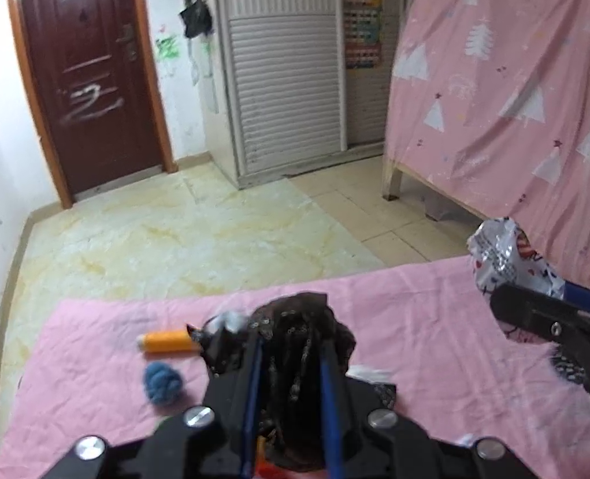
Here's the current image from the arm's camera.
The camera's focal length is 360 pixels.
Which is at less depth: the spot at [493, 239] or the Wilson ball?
Not in frame.
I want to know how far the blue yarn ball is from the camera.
Approximately 226 mm.
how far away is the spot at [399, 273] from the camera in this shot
Approximately 350 mm.
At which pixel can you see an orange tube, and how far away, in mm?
[167, 343], 276 mm
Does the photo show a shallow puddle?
No.
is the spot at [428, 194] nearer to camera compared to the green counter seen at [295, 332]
Not found.
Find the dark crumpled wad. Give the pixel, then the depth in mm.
[298, 342], 104 mm
